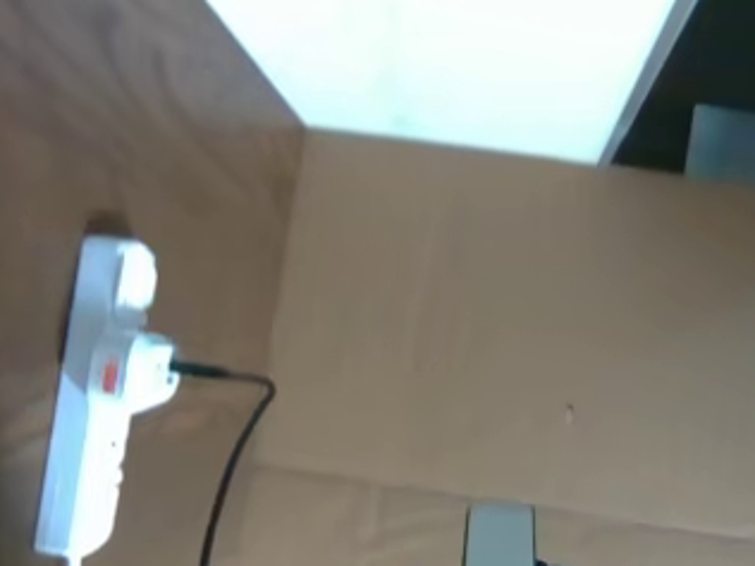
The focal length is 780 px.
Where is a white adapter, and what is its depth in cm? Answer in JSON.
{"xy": [118, 380], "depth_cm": 47.3}
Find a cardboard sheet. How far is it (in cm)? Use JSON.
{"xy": [617, 345], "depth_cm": 90.1}
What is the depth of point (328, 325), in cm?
92.7
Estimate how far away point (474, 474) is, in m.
0.904
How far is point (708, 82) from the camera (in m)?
0.868
